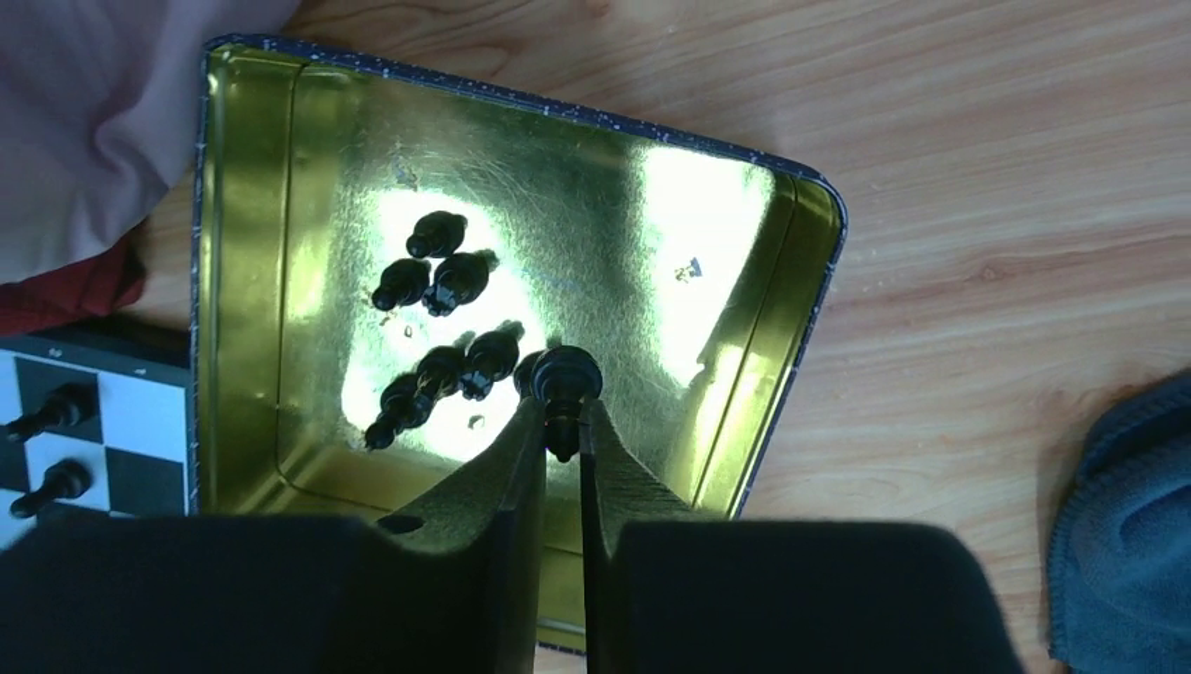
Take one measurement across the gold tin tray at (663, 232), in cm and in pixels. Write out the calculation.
Real span ≈ 17.2 cm
Edge pixels: (198, 273), (821, 294)
Span in the image = √((821 − 198)² + (294 − 273)²) = 623 px
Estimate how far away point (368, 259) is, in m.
0.21
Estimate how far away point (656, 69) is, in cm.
19.0
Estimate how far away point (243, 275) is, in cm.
19.2
